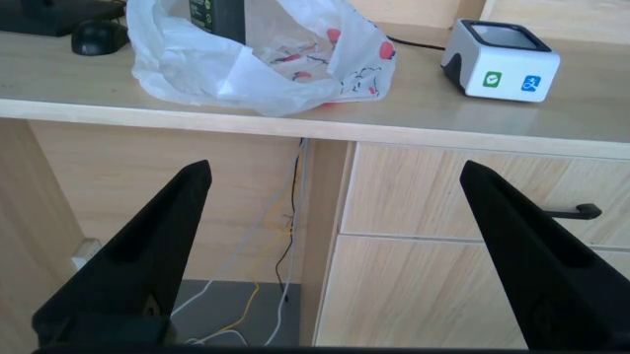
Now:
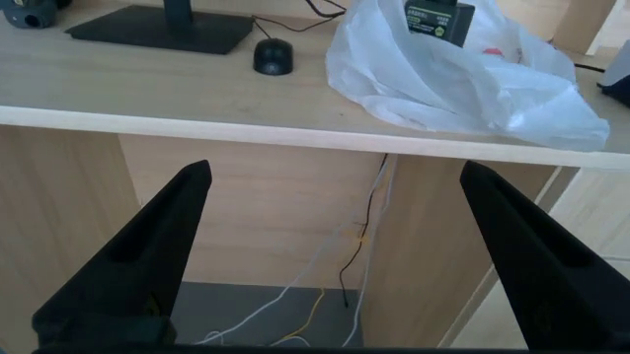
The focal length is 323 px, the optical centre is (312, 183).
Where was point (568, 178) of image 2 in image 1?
[352, 154]
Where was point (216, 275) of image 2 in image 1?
hidden
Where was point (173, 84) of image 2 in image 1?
out of view
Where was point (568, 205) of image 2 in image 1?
[364, 184]
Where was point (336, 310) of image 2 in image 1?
[271, 304]
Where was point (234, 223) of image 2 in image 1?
hidden
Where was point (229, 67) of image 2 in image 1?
[50, 47]
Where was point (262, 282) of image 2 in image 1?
[201, 276]
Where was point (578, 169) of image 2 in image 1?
[355, 143]
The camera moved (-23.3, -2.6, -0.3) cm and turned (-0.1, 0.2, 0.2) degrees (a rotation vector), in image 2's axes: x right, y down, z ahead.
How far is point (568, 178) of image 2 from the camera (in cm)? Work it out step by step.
In image 1: (352, 154)
Lens distortion: small
Corrected for the turn = (352, 154) rotated by (0.1, -0.2, -0.2) degrees = (351, 153)
Shift in x = 351 - 568 = -217 px
Pixels from centre = 351 - 312 = 39 px
Depth = (focal length × move right - pixels from centre × move ahead) / shift = (323 × (-23.3) - 39 × (-0.3)) / (-217) = (-7525.9 - (-11.7)) / (-217) = -7514.2 / (-217) = 34.6 cm
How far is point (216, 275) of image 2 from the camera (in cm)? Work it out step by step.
In image 1: hidden, so can't triangulate
Depth ≈ 120.9 cm
